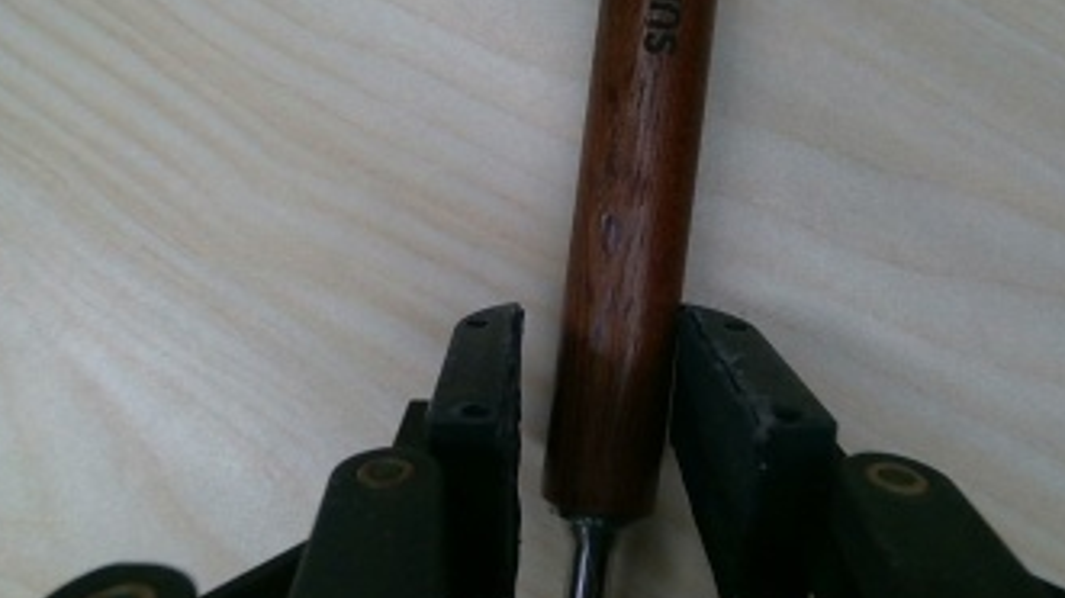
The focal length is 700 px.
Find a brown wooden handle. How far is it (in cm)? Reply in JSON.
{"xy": [648, 98], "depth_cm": 8.7}
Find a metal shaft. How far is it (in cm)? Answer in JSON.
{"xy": [593, 532], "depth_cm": 9.0}
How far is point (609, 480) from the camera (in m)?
0.088
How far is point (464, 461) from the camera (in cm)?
7.0
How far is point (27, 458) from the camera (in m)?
0.122
